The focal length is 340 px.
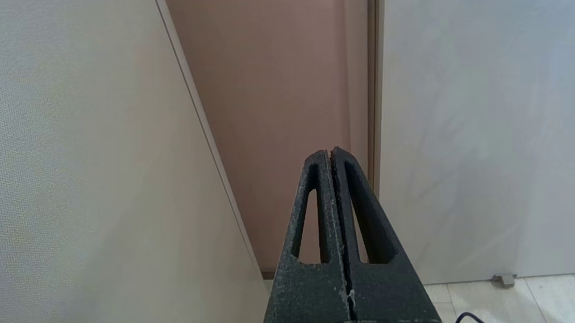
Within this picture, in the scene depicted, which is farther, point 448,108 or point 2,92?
point 448,108

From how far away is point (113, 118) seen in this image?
1.140 feet

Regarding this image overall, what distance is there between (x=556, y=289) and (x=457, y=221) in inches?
11.78

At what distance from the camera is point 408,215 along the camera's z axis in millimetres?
753

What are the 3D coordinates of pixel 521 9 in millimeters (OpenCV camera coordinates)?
(340, -221, 481)

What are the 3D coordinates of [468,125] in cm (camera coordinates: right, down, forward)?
(33.4, -6.6, 60.9)

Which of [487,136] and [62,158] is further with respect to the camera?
[487,136]

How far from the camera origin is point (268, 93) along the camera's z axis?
621 mm

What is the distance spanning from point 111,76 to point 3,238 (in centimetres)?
18.6

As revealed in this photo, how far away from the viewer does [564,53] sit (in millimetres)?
511

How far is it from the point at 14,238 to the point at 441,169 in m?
0.67

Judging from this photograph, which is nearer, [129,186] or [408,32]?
[129,186]

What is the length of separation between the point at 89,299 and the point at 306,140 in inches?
18.56

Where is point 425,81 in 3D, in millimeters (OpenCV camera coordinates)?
(236, -137, 568)

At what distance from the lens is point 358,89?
61.4cm

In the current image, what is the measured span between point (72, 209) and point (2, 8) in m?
0.15

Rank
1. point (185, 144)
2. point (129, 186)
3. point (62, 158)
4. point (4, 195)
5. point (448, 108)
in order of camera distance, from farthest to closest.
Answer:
point (448, 108)
point (185, 144)
point (129, 186)
point (62, 158)
point (4, 195)

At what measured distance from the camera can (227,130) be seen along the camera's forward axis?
0.68m

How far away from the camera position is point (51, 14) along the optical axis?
289mm

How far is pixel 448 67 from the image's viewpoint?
549 mm

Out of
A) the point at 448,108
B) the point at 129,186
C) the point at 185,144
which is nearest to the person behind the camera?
the point at 129,186

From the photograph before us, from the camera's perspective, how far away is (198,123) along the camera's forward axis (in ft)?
1.77

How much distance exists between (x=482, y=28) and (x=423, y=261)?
1.890 ft
